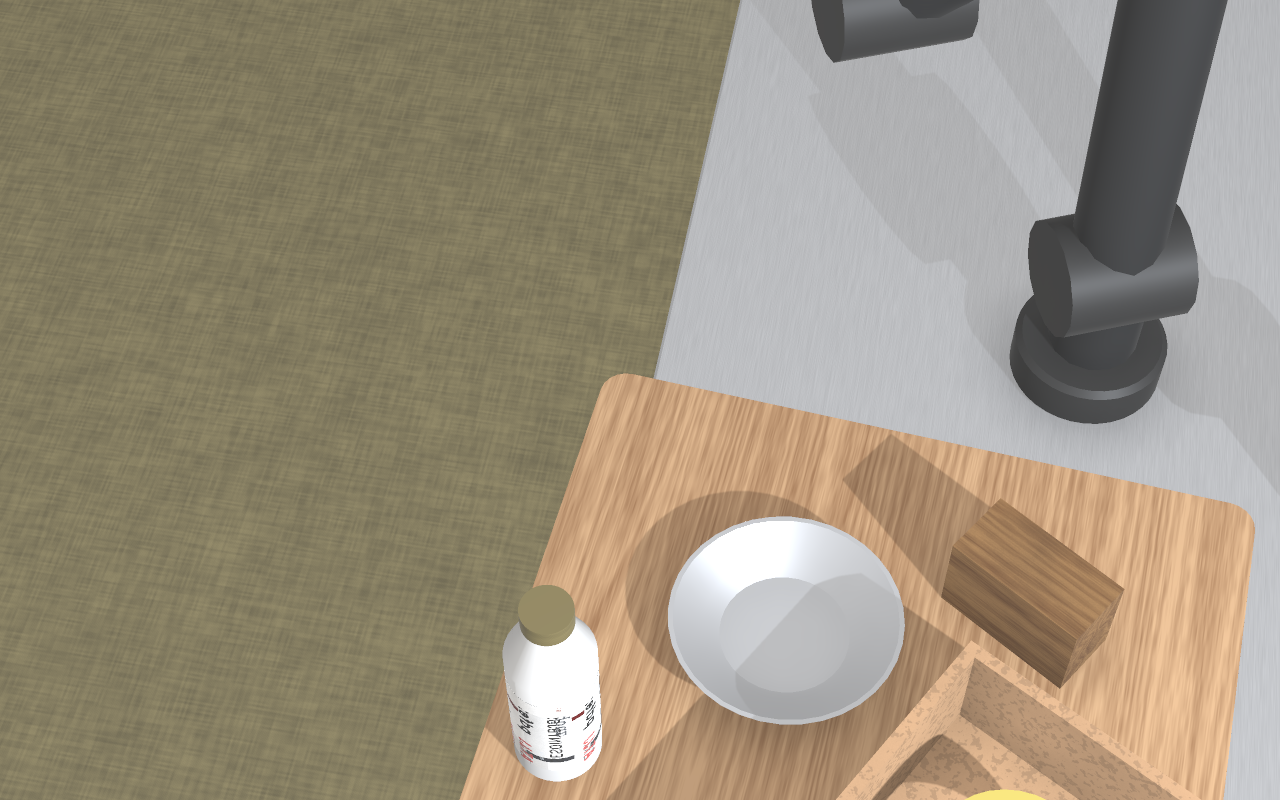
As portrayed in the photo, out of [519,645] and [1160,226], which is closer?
[519,645]

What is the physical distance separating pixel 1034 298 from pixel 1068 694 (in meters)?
0.275

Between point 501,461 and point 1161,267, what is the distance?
1174 millimetres

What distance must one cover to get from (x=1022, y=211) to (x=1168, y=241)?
0.206m

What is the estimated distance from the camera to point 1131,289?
125.7cm

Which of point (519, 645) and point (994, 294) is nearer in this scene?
point (519, 645)

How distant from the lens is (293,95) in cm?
264.4

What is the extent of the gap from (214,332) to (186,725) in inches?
19.97

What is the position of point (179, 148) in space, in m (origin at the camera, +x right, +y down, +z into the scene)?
(-0.576, -0.315, 2.593)

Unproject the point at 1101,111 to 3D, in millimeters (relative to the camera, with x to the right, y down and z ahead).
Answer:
(263, -164, 1181)

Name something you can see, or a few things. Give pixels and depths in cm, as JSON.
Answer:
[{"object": "bottle", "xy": [553, 686], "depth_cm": 111.5}, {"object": "plate", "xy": [786, 620], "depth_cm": 126.3}]

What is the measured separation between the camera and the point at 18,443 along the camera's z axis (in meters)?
2.340

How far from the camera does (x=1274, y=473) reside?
1.327 metres

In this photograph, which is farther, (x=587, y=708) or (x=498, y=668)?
(x=498, y=668)

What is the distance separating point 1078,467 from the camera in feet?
4.366

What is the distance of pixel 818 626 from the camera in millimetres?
1261

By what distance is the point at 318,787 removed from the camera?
6.878 ft

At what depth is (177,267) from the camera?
2.484 m
